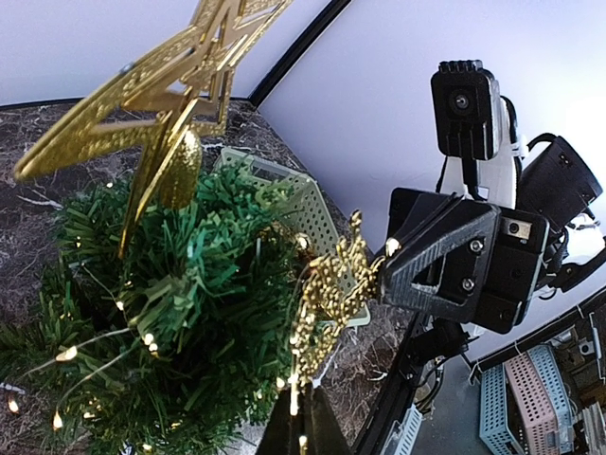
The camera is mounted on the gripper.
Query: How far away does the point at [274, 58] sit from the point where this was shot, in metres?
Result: Its depth is about 0.803 metres.
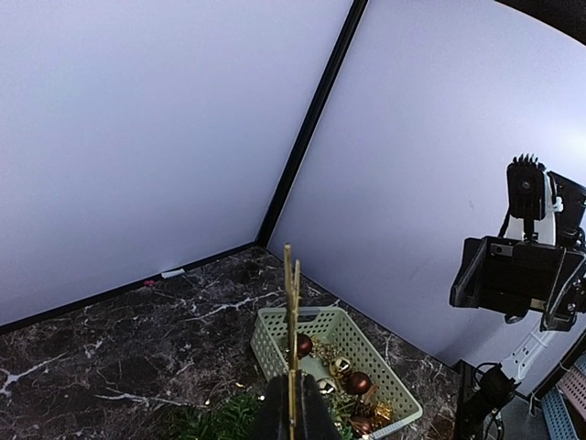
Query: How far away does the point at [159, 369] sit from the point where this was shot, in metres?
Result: Its depth is about 0.439 metres.
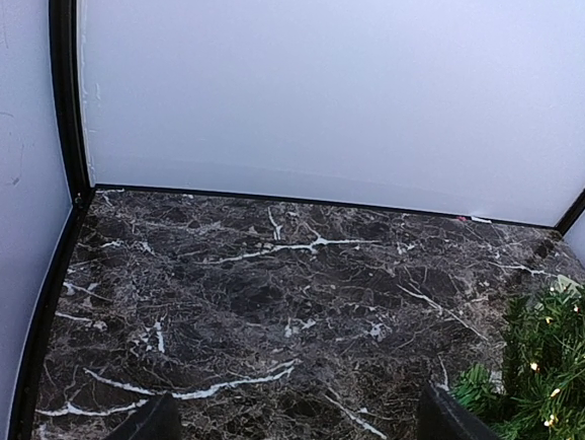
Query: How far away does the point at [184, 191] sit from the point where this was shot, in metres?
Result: Its depth is about 0.539 metres.
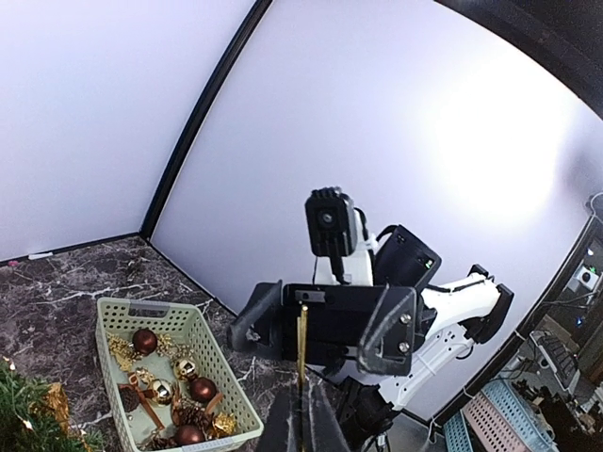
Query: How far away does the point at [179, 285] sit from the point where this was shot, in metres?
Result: Its depth is about 0.777 metres.
